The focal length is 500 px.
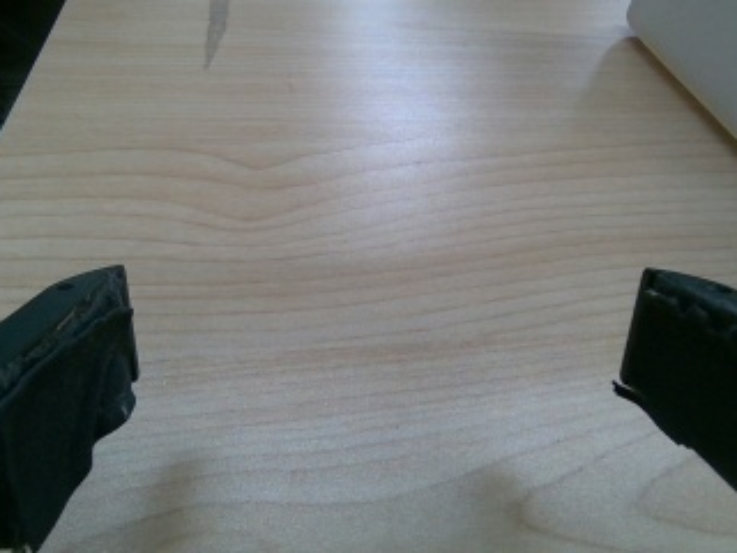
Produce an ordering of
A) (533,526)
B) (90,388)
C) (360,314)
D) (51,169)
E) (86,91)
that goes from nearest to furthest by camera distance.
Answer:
1. (90,388)
2. (533,526)
3. (360,314)
4. (51,169)
5. (86,91)

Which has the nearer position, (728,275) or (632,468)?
(632,468)

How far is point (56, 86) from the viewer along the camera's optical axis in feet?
0.610

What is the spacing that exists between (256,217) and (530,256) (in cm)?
8.6

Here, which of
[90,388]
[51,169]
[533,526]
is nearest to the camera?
[90,388]

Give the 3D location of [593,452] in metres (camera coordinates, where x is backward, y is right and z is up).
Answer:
(-0.121, 0.052, -0.041)

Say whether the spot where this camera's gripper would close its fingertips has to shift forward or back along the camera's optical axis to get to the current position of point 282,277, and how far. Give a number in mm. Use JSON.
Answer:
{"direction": "forward", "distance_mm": 28}

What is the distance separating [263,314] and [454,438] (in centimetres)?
5.8

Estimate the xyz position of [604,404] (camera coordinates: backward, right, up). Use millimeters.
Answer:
(-129, 59, -32)

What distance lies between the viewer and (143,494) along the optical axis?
0.102 m

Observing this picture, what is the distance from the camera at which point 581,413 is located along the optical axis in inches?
5.00

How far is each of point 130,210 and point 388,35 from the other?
0.503ft

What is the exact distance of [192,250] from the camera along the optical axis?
5.66 inches

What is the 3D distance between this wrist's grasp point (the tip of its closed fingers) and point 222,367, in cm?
4.0

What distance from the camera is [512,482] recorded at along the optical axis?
0.114 m

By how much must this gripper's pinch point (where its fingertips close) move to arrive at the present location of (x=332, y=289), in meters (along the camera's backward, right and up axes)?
(-0.028, -0.010, 0.004)

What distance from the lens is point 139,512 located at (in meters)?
0.099

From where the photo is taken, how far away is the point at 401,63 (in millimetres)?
223

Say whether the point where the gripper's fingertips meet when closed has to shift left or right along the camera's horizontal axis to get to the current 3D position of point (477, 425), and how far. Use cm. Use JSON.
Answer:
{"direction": "right", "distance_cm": 2.6}

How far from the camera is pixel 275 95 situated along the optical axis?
19.7cm

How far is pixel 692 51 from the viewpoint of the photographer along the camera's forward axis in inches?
8.69

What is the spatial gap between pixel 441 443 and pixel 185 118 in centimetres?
14.5

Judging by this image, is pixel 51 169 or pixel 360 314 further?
pixel 51 169

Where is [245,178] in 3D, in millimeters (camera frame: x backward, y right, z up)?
(-166, -42, 33)

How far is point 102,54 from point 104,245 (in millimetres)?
112

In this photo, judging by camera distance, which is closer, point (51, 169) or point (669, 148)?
point (51, 169)

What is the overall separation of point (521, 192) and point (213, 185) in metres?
0.105
